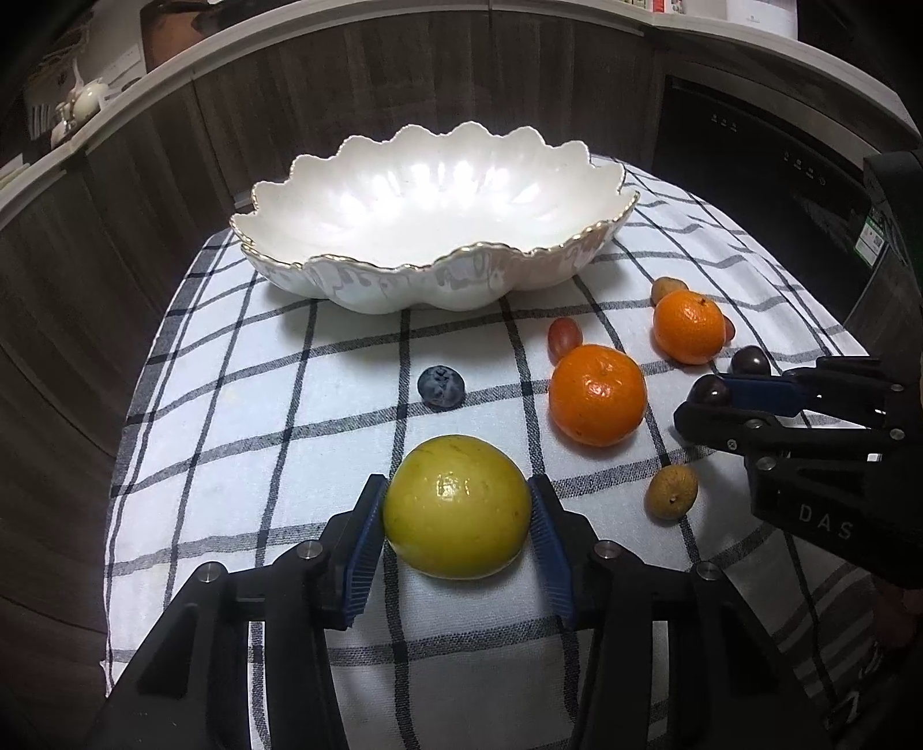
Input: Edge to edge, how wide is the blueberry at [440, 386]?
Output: approximately 2.2 centimetres
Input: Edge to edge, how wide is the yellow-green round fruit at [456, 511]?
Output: approximately 4.4 centimetres
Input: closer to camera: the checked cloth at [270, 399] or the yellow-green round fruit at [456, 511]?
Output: the yellow-green round fruit
